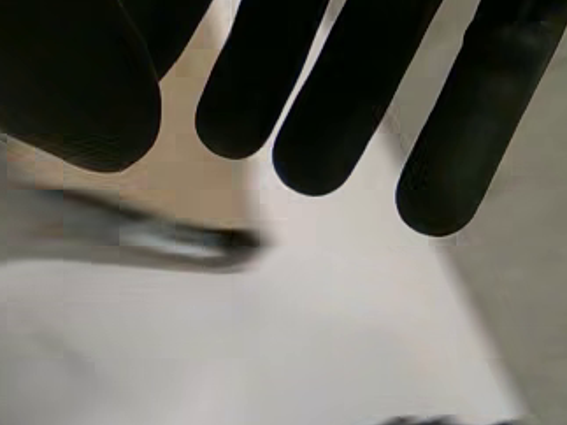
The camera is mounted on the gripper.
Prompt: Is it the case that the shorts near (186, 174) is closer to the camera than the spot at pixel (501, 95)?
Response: No

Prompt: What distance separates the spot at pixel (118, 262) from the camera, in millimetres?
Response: 377 mm

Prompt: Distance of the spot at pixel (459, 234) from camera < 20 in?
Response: No

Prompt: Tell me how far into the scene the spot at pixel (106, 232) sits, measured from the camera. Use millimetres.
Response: 380 mm

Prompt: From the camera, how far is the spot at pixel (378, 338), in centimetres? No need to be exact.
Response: 56 cm

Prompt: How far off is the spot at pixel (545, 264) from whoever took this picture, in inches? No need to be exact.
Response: 28 in

